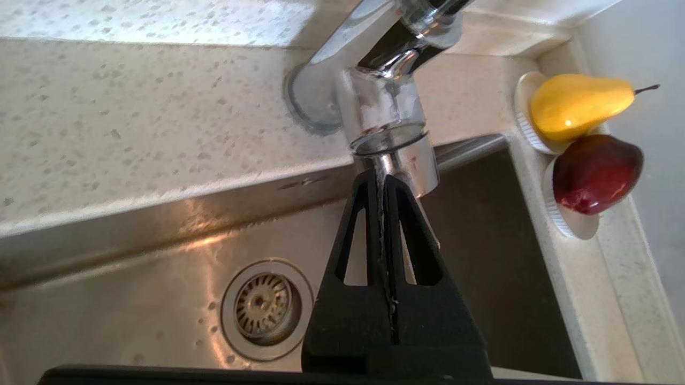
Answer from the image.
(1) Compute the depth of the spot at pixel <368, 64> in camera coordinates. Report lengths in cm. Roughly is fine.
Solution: The spot at pixel <368, 64> lies at roughly 18 cm from the camera.
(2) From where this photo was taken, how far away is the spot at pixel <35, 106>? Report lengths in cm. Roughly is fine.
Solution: The camera sees the spot at pixel <35, 106> at a depth of 16 cm.
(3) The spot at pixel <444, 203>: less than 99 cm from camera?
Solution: Yes
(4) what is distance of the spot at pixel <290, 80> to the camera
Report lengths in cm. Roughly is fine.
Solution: Looking through the camera, the spot at pixel <290, 80> is about 23 cm away.
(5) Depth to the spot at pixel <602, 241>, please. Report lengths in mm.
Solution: The spot at pixel <602, 241> is at a depth of 446 mm.
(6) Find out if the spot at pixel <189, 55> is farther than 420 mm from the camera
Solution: No
